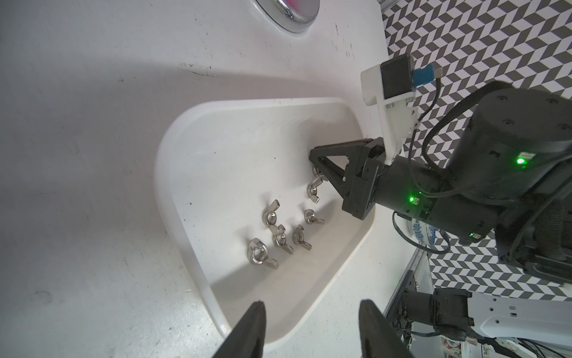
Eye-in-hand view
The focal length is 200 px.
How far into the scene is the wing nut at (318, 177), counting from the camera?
It's 28.0 centimeters away.
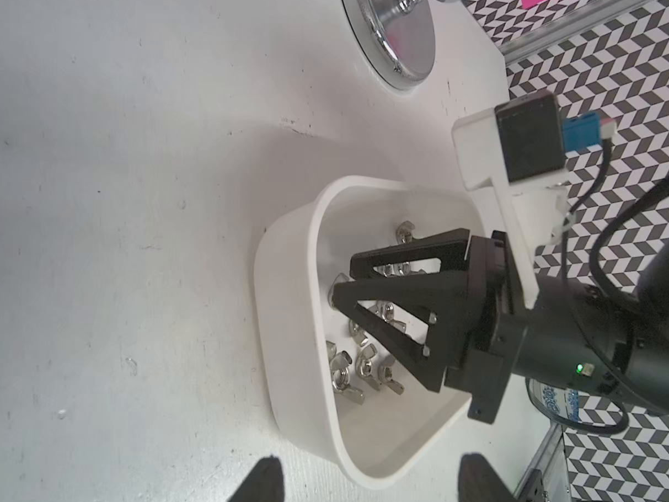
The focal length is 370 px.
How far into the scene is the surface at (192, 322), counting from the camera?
It's 19.9 centimeters away.
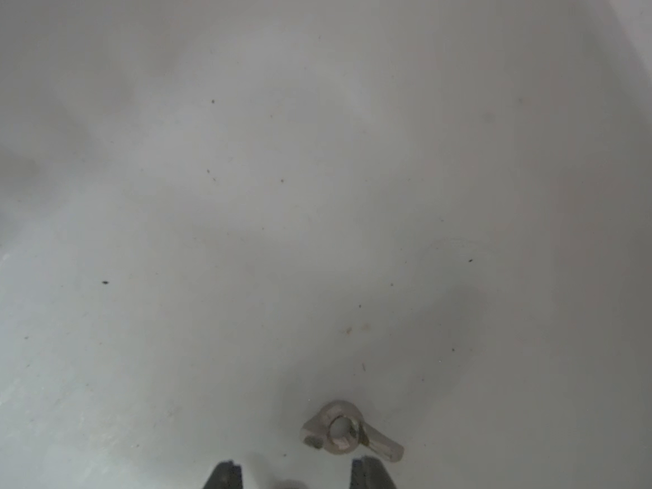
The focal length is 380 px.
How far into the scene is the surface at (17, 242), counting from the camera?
It's 9.0 centimeters away.
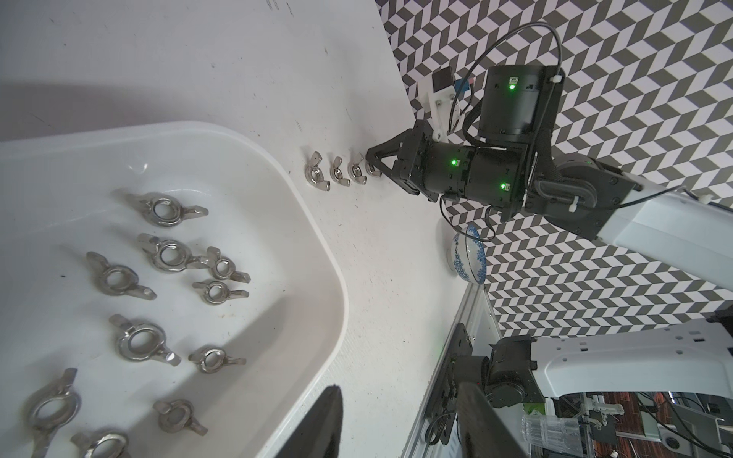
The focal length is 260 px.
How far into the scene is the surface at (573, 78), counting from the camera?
It's 44.4 centimeters away.
